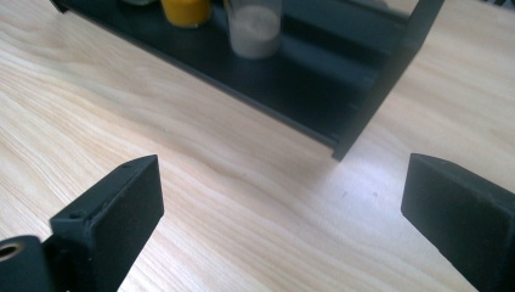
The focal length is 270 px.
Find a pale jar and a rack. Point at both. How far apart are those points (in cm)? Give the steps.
Pale jar: at (254, 28), depth ≈ 28.3 cm
Rack: at (316, 91), depth ≈ 29.6 cm
Offset across the image ≈ 9.5 cm
Depth offset = 29.6 − 28.3 = 1.3 cm
Distance = √(offset across the image² + depth offset²) = √(9.5² + 1.3²) = 9.6 cm
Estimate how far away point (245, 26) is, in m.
0.281
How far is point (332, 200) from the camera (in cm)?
24.4
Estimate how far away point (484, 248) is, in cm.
6.6
